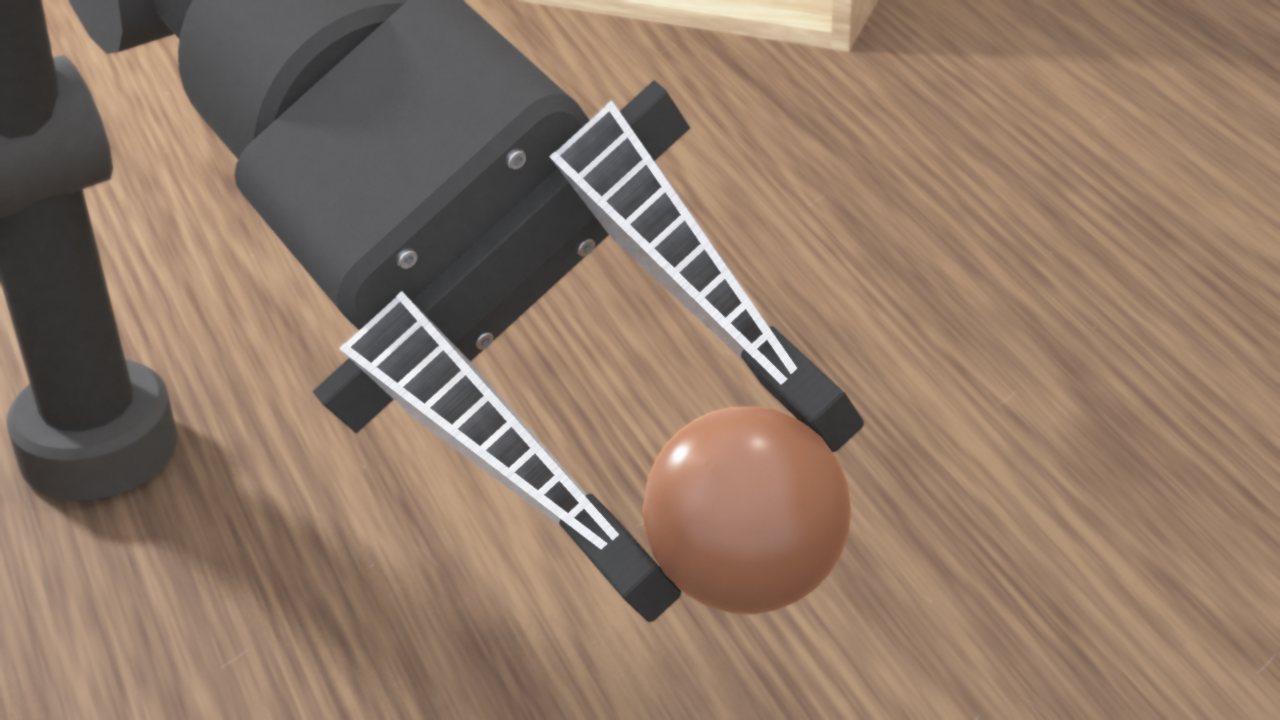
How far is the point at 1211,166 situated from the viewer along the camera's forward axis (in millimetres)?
1168

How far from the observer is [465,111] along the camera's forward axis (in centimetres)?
44.6

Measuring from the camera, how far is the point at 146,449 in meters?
0.95

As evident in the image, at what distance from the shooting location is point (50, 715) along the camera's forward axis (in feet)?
2.79

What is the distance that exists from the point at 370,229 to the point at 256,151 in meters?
0.05

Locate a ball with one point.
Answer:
[747, 510]

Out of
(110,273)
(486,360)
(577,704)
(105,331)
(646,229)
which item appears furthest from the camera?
(110,273)

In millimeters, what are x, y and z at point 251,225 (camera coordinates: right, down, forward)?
(-233, -81, 1147)

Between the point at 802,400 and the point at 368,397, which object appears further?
the point at 368,397

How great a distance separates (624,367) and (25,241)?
319 millimetres

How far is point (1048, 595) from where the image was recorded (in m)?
0.89

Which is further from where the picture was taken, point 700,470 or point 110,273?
point 110,273

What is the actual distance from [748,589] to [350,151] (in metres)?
0.15

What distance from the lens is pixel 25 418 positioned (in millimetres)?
956

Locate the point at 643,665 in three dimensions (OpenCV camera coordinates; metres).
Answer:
(0.002, 0.138, 0.862)

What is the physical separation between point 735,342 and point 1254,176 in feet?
2.73

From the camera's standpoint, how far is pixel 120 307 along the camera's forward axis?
42.75 inches

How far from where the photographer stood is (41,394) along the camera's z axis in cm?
93.8
